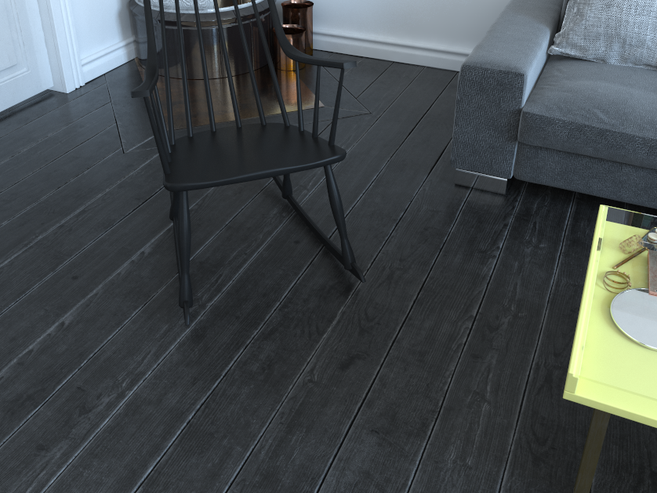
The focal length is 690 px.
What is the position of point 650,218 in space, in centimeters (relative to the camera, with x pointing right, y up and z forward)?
(554, 50, 1204)

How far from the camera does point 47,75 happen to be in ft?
10.5

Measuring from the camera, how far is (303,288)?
2.07m

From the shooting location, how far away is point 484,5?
3.25 m

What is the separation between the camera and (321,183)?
256 cm

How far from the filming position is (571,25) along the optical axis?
2.50 m

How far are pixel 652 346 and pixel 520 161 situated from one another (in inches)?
369

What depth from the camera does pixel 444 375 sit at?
1803 millimetres

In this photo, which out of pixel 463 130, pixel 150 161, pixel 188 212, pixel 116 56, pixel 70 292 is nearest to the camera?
pixel 188 212

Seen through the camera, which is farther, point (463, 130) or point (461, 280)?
point (463, 130)

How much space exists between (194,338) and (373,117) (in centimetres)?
150

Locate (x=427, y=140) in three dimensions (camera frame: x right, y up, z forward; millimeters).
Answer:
(413, 438, 2845)

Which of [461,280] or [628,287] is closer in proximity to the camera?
[461,280]

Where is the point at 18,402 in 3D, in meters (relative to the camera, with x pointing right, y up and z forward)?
(-0.75, -0.37, 1.72)

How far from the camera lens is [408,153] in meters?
2.76

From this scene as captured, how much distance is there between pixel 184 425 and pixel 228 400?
0.12m

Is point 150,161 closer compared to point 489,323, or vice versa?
point 489,323

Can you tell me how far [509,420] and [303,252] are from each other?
81 centimetres

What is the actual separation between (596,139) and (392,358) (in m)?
0.99

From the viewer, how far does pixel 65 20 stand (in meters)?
3.08

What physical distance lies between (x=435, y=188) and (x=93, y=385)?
1.36 metres

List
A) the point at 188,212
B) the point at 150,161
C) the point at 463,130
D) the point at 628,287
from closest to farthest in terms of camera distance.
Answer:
the point at 188,212, the point at 463,130, the point at 150,161, the point at 628,287

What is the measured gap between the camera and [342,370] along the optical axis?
181 cm
